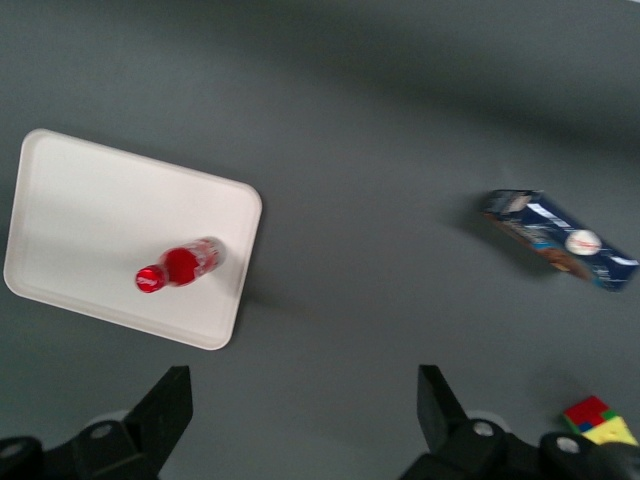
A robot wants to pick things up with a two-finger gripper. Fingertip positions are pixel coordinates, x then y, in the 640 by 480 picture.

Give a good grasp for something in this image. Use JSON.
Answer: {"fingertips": [[158, 251], [179, 289]]}

